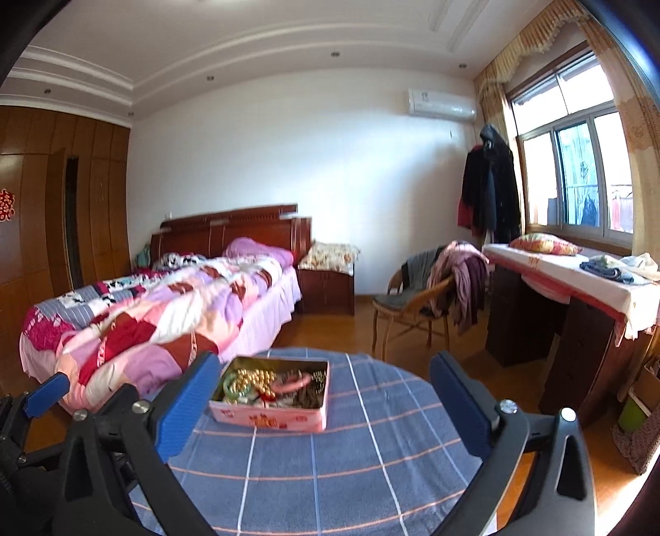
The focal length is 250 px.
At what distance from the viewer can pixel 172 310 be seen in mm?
926

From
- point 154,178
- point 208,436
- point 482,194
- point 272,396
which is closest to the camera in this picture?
point 208,436

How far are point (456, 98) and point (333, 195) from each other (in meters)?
1.860

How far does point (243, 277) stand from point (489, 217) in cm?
196.9

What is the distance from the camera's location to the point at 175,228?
8.589ft

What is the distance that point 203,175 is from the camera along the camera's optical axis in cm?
257.6

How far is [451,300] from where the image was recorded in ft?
3.994

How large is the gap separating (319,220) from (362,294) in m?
0.913

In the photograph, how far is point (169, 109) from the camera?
241.2cm

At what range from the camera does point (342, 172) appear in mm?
2441

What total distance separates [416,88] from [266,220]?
2306 millimetres

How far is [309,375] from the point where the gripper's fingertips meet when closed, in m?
0.346

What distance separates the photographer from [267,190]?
2548 millimetres

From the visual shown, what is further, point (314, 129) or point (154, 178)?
point (154, 178)

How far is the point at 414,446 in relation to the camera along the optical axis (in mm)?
289

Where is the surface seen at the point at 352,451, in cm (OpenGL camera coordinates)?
(4.3, -24.2, -29.9)

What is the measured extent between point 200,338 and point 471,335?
6.206 ft

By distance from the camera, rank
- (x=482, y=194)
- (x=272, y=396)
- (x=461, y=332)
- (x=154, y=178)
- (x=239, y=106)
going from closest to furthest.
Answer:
1. (x=272, y=396)
2. (x=461, y=332)
3. (x=482, y=194)
4. (x=239, y=106)
5. (x=154, y=178)

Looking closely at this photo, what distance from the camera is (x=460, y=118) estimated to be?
82.02 inches

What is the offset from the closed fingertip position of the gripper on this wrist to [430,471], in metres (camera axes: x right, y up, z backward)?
(0.140, -0.209, -0.107)

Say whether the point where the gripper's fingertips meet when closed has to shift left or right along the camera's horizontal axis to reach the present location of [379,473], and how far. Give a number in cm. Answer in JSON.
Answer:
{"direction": "right", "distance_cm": 7.4}

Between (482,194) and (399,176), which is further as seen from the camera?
(399,176)

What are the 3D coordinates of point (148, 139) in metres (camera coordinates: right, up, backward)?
(-2.463, 2.010, -2.530)

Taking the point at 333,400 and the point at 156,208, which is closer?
the point at 333,400

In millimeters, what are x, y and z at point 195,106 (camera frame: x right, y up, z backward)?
(-1634, 2262, -2389)

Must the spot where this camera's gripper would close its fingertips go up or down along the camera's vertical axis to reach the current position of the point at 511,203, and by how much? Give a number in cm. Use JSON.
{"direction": "up", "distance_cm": 69.6}

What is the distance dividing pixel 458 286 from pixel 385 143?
1.949 m
